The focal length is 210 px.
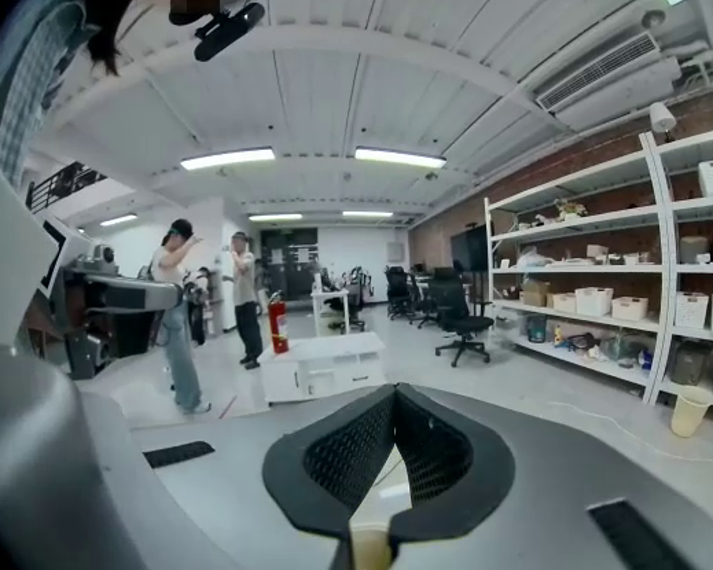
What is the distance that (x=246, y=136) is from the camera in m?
2.261

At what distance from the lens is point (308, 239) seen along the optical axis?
19.015ft

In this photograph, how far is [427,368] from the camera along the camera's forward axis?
197.2 centimetres

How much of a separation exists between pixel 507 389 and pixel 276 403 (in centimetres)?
191.5

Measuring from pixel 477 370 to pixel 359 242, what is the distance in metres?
4.750

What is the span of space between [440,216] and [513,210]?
2.388 metres

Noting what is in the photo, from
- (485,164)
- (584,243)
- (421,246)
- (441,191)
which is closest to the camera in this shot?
(584,243)

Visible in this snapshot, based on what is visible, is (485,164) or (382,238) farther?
(382,238)

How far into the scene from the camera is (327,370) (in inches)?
78.66

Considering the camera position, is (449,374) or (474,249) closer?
(449,374)

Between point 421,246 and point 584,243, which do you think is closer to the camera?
point 584,243

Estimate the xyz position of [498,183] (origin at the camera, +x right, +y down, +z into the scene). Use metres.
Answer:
(2.192, -1.669, 2.644)

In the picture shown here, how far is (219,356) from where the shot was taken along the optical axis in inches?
106.25

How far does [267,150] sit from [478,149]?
9.272ft

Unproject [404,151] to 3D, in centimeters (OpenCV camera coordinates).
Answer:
(53.7, -165.3, 226.7)

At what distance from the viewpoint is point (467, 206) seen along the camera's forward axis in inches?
136.87

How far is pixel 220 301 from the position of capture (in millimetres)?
3892

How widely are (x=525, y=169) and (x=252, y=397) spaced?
4.176m

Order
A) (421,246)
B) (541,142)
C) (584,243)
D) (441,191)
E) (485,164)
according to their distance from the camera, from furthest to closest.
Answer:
(421,246) > (441,191) > (485,164) > (541,142) > (584,243)

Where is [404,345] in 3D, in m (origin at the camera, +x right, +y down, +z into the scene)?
(0.650, 0.844, 2.756)

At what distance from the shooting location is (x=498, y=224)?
8.762 feet

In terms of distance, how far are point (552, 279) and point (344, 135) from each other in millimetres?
3160

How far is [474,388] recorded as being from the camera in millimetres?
1460
